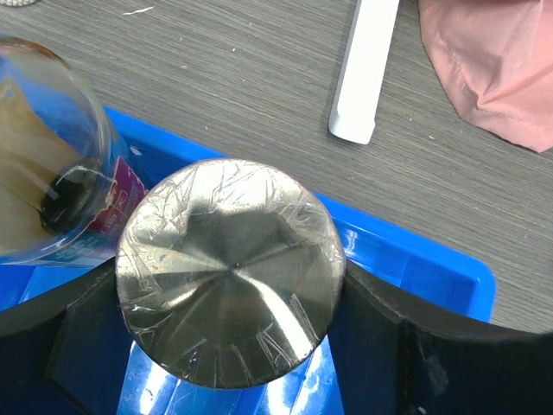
the bottle at pixel (10, 188) lateral displacement from the fingertips - Left: 5 centimetres.
camera-to-bottle at pixel (10, 188) distance - 9 centimetres.
